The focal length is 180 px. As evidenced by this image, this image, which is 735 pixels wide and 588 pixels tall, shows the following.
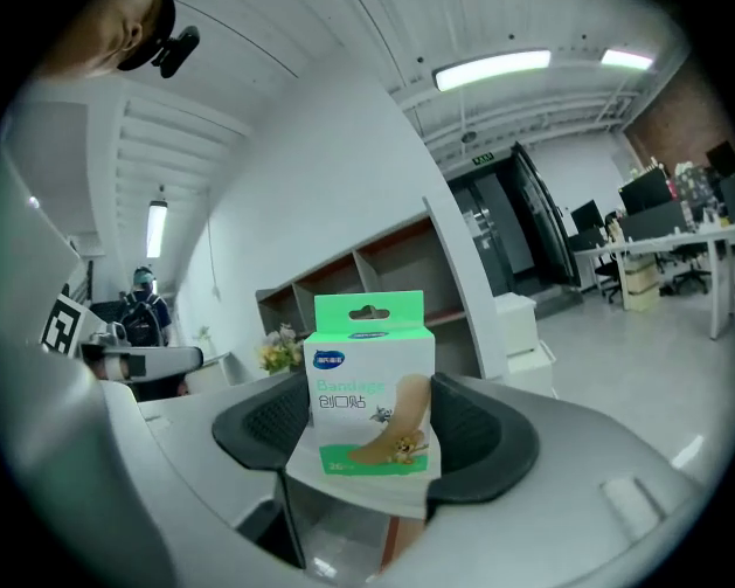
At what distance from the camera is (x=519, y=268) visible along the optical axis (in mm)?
2396

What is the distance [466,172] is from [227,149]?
328.4cm

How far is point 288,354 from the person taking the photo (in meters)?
0.612

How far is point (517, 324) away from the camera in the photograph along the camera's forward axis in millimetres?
761

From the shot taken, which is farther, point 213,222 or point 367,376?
point 213,222

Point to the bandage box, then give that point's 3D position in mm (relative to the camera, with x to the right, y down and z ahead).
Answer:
(372,395), at (2, 53, 84)

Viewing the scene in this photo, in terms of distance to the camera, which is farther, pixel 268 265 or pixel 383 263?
pixel 268 265

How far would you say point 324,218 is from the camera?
0.712 meters

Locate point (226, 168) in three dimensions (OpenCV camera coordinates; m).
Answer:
(-1.344, -1.168, 1.177)

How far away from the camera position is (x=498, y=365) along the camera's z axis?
48.4 centimetres

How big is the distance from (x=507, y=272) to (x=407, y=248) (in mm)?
2938

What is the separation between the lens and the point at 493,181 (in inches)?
92.86

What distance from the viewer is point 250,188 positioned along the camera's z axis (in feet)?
3.173

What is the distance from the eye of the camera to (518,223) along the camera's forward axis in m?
2.305

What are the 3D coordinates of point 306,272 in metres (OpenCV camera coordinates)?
(-0.228, -0.078, 0.639)

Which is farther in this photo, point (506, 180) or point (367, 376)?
point (506, 180)

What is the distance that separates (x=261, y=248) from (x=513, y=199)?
11.800ft

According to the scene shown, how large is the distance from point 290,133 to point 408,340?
1273 millimetres
